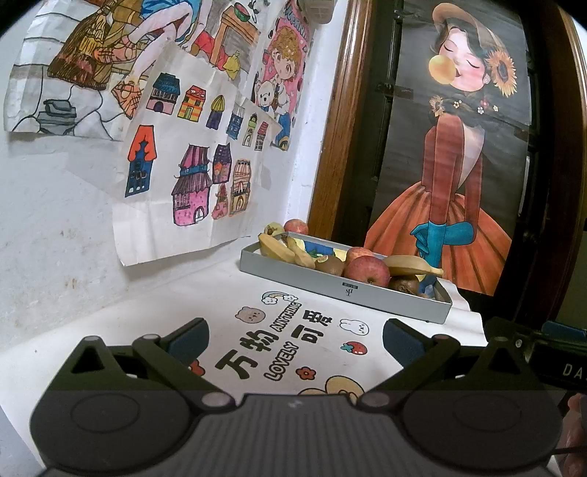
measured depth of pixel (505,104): 71 cm
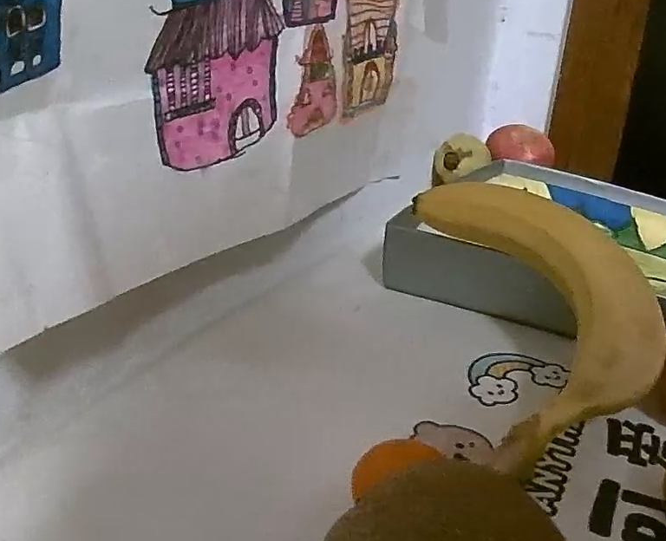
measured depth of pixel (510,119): 65 cm
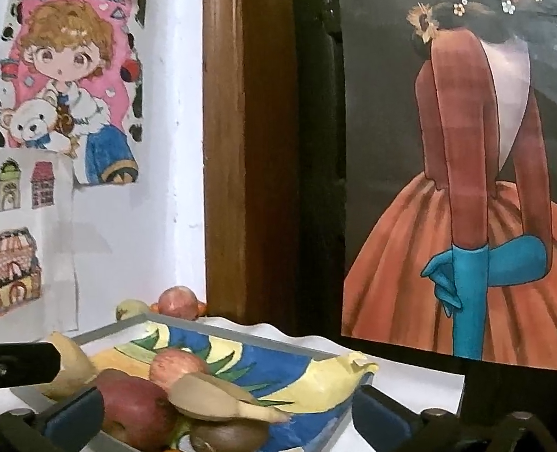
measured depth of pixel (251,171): 65 cm
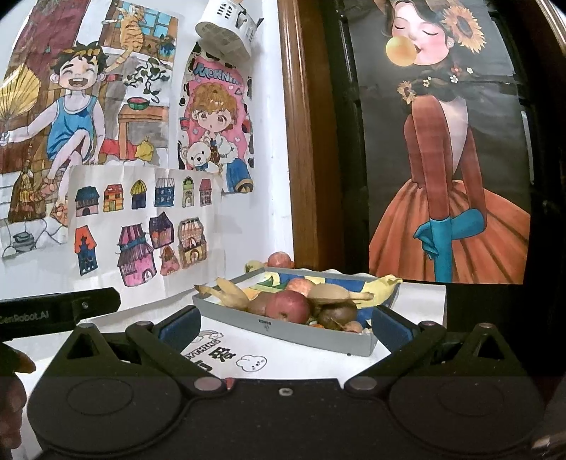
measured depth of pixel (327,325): 39 cm
